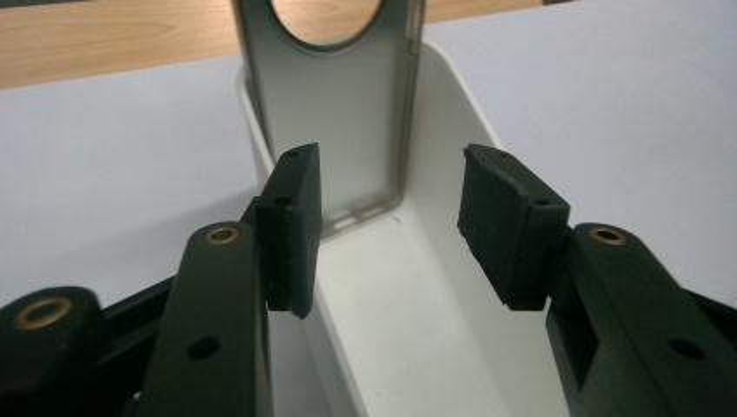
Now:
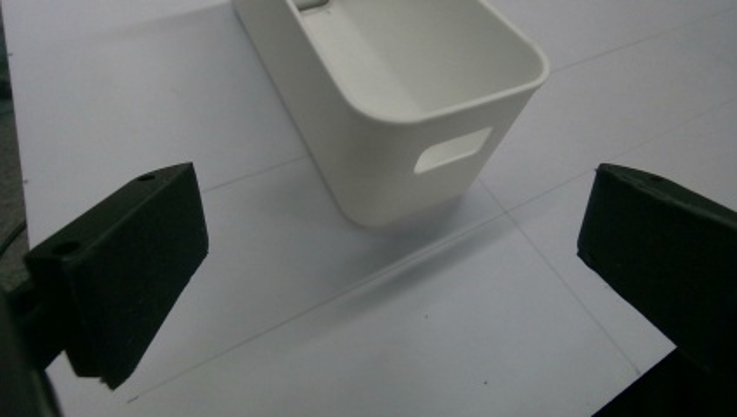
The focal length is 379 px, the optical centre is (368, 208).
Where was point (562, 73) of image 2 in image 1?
hidden
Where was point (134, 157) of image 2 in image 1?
out of view
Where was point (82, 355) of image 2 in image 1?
on the gripper
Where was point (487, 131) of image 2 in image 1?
out of view
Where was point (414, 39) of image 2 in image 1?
[542, 381]
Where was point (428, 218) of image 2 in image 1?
out of view
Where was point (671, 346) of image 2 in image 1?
out of view
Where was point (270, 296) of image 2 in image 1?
out of view
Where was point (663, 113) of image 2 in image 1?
out of view
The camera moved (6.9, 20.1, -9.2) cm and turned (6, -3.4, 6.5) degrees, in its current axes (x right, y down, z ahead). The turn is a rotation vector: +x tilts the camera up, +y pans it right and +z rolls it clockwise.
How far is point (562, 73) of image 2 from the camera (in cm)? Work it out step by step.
Match in image 1: hidden, so can't triangulate
Depth by eye ≈ 31.7 cm
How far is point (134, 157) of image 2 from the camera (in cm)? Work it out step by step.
Match in image 1: out of view, so can't triangulate
Depth by eye ≈ 23.2 cm
